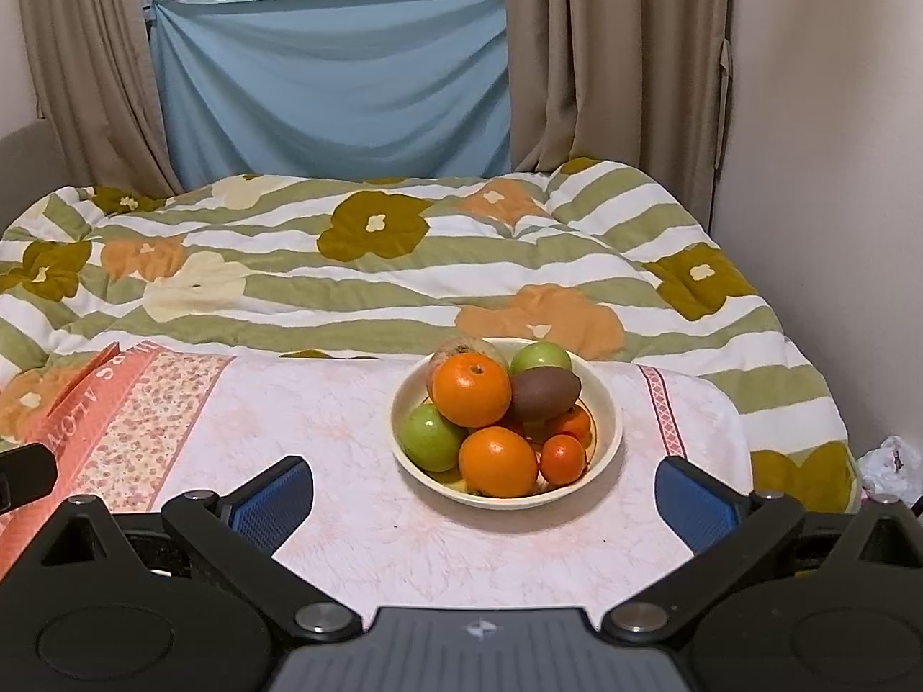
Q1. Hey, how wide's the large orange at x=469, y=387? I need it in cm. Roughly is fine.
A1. Edge to edge, the large orange at x=469, y=387 spans 6 cm.

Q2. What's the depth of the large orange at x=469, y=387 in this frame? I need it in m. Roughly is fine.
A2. The large orange at x=469, y=387 is at a depth of 0.39 m.

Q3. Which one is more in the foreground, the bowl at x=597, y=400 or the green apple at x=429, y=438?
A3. Of the bowl at x=597, y=400 and the green apple at x=429, y=438, nearest the camera position is the green apple.

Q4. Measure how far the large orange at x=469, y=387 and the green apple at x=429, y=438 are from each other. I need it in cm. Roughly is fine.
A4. A straight line from the large orange at x=469, y=387 to the green apple at x=429, y=438 would be 5 cm long.

